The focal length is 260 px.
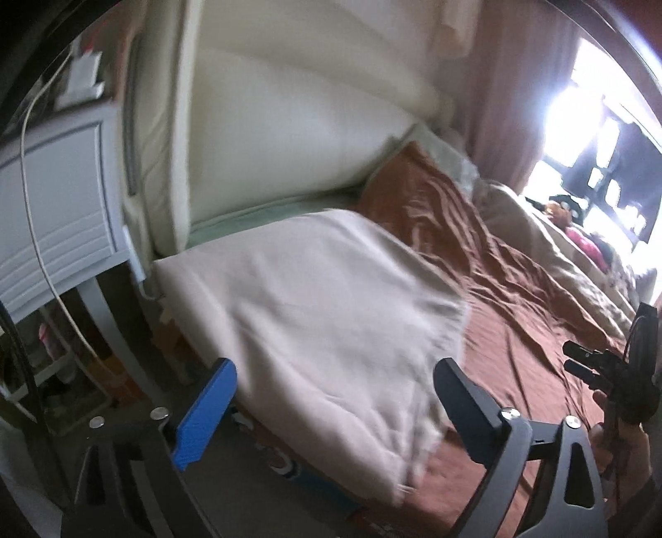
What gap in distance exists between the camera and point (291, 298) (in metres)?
0.26

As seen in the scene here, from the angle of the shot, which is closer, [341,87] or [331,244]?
[331,244]

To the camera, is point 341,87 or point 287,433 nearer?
point 287,433

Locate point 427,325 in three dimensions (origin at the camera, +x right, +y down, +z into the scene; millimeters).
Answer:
(117, 47, 297)

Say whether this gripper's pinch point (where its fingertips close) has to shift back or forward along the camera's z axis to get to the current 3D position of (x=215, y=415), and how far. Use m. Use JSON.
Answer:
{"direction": "back", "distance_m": 0.047}

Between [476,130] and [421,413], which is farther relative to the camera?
[476,130]

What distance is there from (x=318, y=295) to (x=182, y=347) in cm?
22.2

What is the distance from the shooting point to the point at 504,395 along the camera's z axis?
36.4 centimetres

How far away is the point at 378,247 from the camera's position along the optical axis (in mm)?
390

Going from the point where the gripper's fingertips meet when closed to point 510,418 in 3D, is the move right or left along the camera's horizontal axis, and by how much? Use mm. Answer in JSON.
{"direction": "right", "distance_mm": 60}

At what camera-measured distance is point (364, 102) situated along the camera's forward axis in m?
0.65

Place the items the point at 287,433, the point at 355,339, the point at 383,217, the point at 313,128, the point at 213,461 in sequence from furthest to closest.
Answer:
the point at 383,217
the point at 313,128
the point at 213,461
the point at 355,339
the point at 287,433

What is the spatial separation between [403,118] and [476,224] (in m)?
0.55

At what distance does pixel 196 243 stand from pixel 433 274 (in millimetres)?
431

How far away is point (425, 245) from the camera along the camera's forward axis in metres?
0.69

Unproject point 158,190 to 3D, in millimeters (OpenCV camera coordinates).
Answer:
(-268, -148, 304)

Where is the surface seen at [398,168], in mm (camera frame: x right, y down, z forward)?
(230, -415, 798)

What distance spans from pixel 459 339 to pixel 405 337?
3.38 inches

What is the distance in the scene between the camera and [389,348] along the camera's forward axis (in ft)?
0.83

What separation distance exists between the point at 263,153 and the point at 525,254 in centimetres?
109.4

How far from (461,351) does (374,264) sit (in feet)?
0.55

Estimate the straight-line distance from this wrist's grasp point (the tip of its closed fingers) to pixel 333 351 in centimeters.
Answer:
10.5

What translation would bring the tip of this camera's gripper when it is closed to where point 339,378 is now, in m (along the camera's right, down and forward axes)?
(0.006, 0.045, 0.082)

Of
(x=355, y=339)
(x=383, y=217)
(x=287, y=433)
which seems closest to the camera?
(x=287, y=433)

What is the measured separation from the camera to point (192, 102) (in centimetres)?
29.5

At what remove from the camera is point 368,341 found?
0.25m

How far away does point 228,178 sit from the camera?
44.3 centimetres
